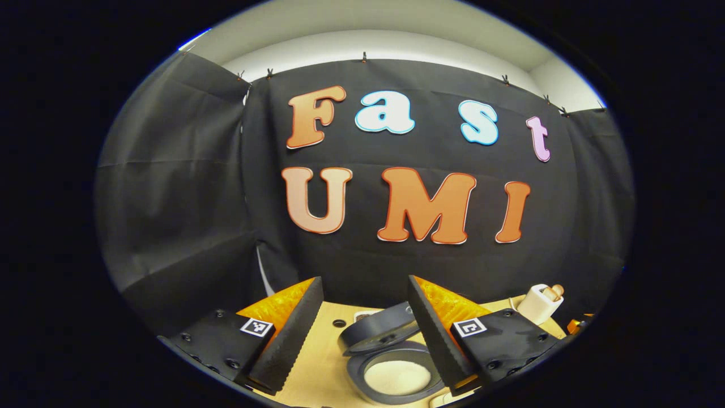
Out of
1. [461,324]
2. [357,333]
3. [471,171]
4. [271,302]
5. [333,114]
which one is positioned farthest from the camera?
[333,114]

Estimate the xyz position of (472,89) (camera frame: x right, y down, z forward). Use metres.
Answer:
(0.497, -0.602, 0.523)

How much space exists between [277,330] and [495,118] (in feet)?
3.024

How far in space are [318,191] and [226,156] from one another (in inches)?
19.26

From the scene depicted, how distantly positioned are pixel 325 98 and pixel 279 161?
1.242 feet

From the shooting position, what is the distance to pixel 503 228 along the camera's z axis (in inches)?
22.91

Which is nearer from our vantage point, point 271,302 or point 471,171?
point 271,302

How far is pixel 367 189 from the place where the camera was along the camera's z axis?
0.661 meters

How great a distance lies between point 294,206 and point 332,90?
2.009 feet

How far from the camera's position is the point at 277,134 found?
0.708m

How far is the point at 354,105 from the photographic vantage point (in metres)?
0.628

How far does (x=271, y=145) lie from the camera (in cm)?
74.5

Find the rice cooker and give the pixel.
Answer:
(393,377)

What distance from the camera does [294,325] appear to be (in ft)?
0.258

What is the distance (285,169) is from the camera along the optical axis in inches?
28.60

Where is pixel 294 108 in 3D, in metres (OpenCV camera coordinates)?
(-0.304, -0.513, 0.670)

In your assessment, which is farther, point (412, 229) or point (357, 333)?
point (412, 229)

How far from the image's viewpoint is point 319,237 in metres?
0.750
